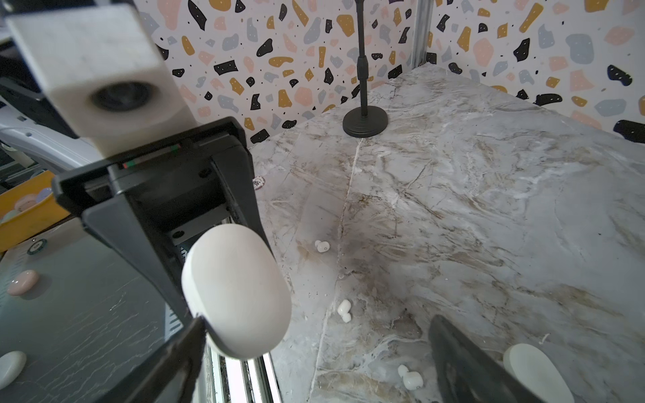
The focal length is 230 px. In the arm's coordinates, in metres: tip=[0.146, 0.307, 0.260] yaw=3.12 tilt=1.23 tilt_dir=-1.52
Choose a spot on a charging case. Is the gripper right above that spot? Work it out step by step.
Charging case: pixel (237, 289)
Going straight down, the gripper lands at: (357, 390)
Gap right in the image ≈ -0.036 m
Gap up in the image ≈ 0.016 m
Image right, in the arm's axes = (cos(yaw), sin(yaw)) = (cos(3.12), sin(3.12)) = (-1.000, 0.022)
Image up, in the arm's axes = (-sin(yaw), cos(yaw)) = (-0.022, -1.000)
Move = gap right * image right + gap up * image up = -0.036 * (-1.000, 0.022) + 0.016 * (-0.022, -1.000) = (0.036, -0.017) m
Goal = tip + move = (0.146, 0.307) + (0.036, -0.017) = (0.182, 0.290) m
Length of the move = sqrt(0.036^2 + (-0.017)^2) = 0.040 m
Lined up (within 0.02 m)? 0.040 >= 0.02, so no
